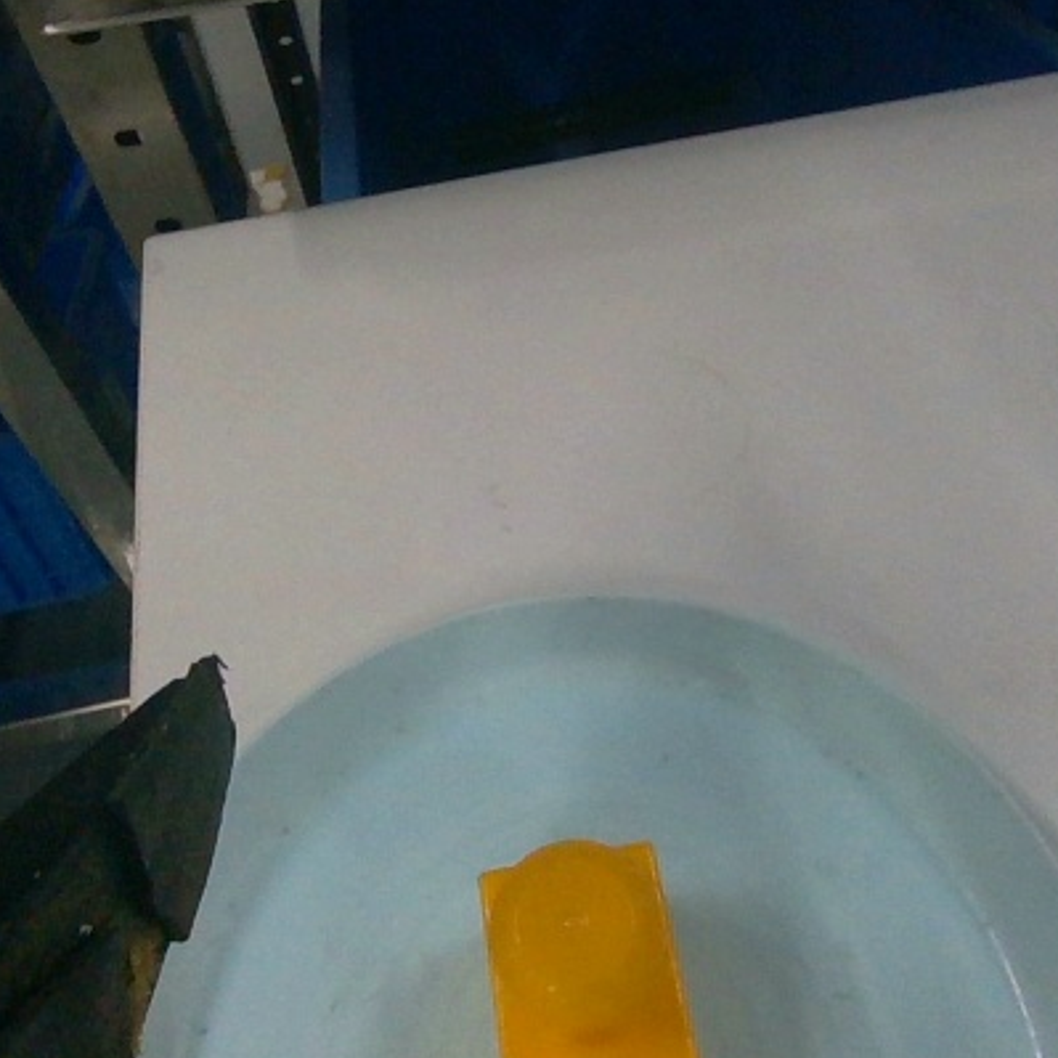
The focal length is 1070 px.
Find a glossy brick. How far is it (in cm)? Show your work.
Pixel: (592, 958)
Opposite edges: (492, 986), (678, 958)
Apparent size = sqrt((678 - 492)**2 + (986 - 958)**2) = 188 px
Actual size ~ 2.8 cm
Depth = focal length * actual size / apparent size = 1070 * 2.8 / 188 = 15.9 cm
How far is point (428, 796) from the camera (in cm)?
22.5
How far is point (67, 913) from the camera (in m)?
0.07
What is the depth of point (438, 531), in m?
0.27
